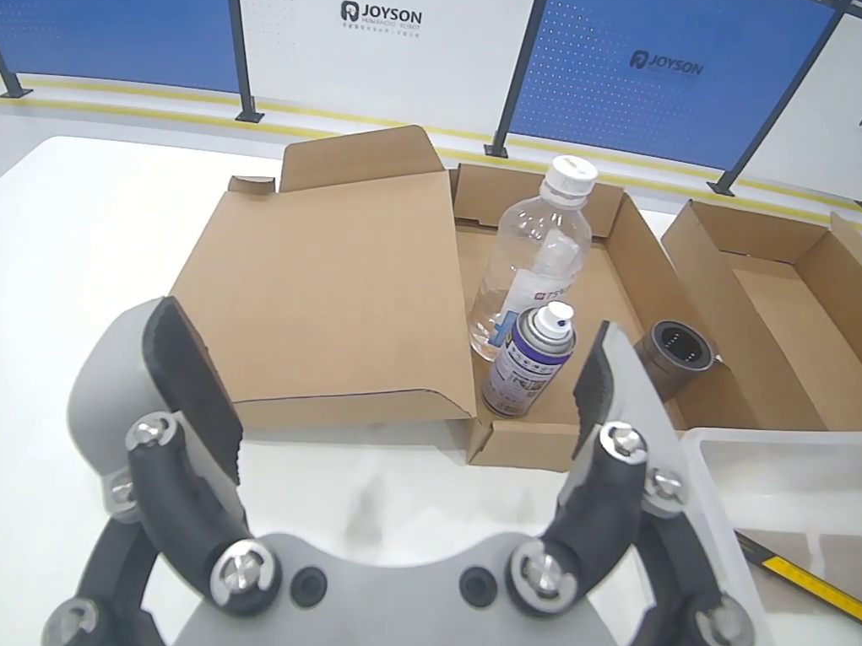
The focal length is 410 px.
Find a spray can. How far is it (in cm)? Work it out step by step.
Pixel: (530, 360)
Edges: (504, 342), (556, 373)
Size in pixels = √((556 − 504)² + (373 − 342)²) = 61 px
Physical size ≈ 4.1 cm
Depth = focal length × physical size / size in pixels = 410 × 4.1 / 61 = 27.6 cm
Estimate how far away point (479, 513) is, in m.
0.28
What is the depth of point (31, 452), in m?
0.27
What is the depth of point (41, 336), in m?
0.34
